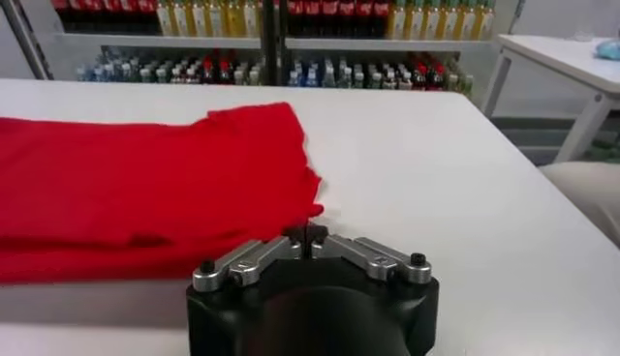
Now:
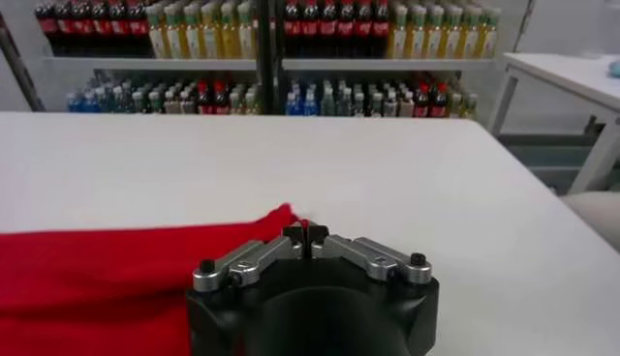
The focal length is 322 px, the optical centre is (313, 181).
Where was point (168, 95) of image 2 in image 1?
[174, 72]
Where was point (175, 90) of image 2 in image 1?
[182, 67]
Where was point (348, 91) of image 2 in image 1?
[348, 71]
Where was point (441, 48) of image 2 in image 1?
[439, 30]
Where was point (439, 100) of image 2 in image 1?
[436, 80]
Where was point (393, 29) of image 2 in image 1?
[393, 10]
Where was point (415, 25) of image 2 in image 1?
[414, 6]
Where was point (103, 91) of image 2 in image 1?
[112, 67]
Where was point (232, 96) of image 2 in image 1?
[236, 74]
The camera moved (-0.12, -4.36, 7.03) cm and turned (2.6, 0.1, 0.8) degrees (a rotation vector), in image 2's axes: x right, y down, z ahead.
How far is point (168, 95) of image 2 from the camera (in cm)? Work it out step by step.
Same point in image 1: (174, 72)
Lens distortion: small
Corrected for the turn = (174, 72) rotated by (-2.6, -0.1, -0.8) degrees = (174, 90)
Shift in x = 174 − 168 = 6 px, too small to triangulate
Depth by eye ≈ 139.5 cm
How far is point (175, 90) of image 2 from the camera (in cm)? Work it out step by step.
Same point in image 1: (182, 67)
Lens distortion: small
Corrected for the turn = (182, 67) rotated by (-2.6, -0.1, -0.8) degrees = (182, 85)
Shift in x = 182 − 175 = 7 px, too small to triangulate
Depth by eye ≈ 144.3 cm
